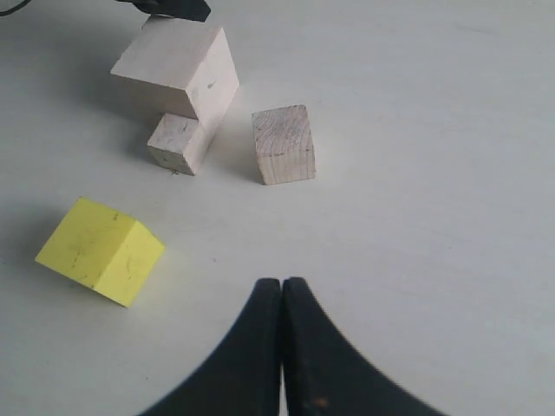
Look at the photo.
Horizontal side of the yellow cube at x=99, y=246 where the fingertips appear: right
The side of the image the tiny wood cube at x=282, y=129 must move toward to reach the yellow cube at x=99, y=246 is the left.
